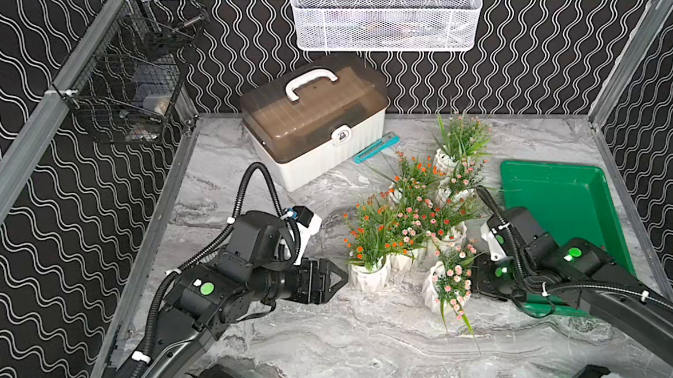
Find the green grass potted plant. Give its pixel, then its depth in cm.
(463, 135), 102.0 cm
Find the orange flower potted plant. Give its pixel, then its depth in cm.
(371, 242), 80.5 cm
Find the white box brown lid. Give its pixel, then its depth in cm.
(300, 123), 92.2 cm
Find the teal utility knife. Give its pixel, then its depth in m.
(388, 140), 1.156 m
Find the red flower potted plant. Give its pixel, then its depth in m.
(417, 175), 0.915 m
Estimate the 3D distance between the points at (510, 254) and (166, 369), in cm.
47.3
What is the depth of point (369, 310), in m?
0.879
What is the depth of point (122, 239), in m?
0.942
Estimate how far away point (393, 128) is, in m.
1.215
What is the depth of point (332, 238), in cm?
98.7
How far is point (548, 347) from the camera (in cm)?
83.7
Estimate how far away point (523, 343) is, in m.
0.844
